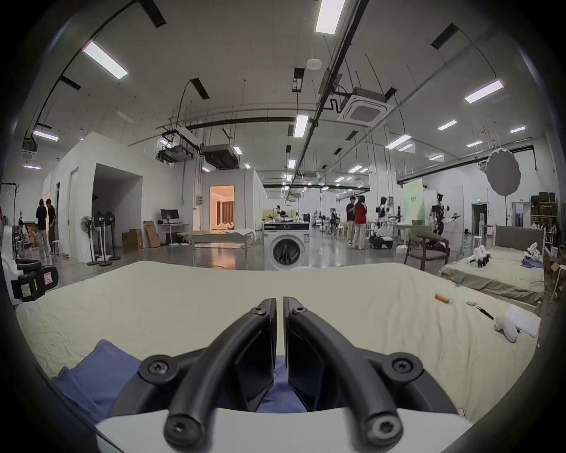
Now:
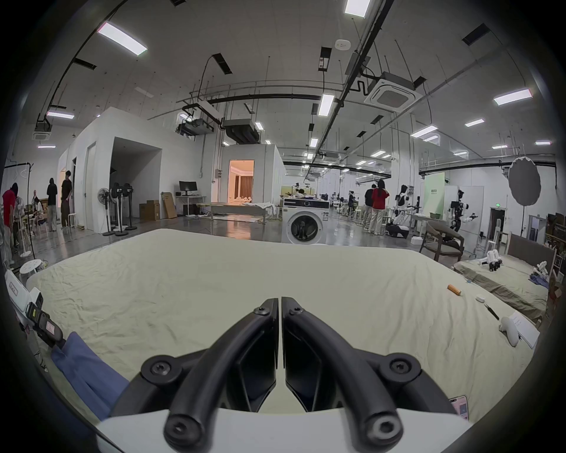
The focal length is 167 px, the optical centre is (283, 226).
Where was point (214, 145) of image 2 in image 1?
[194, 172]
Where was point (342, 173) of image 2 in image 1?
[322, 192]
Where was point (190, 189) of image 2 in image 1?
[172, 217]
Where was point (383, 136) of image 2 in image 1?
[359, 151]
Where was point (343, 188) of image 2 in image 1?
[324, 205]
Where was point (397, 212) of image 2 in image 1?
[379, 224]
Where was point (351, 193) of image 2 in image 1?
[332, 210]
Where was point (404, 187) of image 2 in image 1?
[383, 198]
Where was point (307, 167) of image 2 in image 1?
[287, 189]
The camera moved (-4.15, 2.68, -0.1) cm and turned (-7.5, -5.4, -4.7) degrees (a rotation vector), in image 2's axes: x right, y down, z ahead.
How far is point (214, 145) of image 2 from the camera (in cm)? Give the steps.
In image 1: (194, 172)
Lens distortion: too large to triangulate
Estimated depth ≈ 605.5 cm
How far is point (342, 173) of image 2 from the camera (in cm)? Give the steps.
In image 1: (322, 192)
Lens distortion: small
With the camera's turn undone = (322, 192) rotated by (7.5, 5.4, 4.7) degrees = (345, 171)
Shift in x = 345 - 342 = 3 px, too small to triangulate
Estimated depth ≈ 765.3 cm
